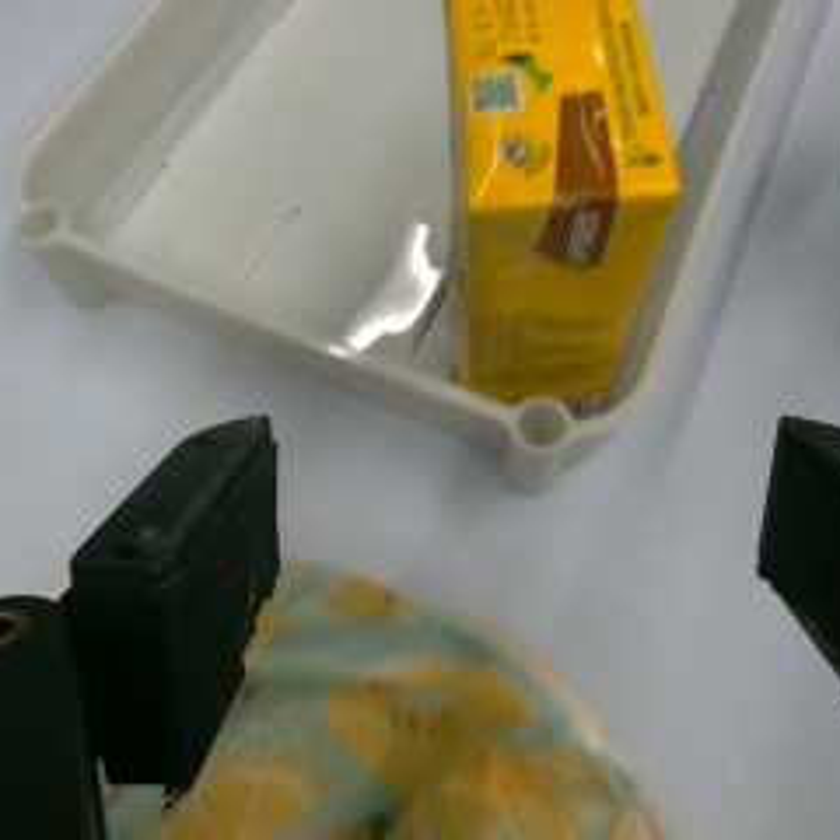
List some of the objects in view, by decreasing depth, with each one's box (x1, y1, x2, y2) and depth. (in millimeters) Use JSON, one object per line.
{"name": "white plastic tray", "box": [14, 0, 794, 490], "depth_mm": 284}
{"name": "yellow patterned cloth", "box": [150, 564, 662, 840], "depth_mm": 156}
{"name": "yellow juice carton", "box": [448, 0, 679, 406], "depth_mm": 146}

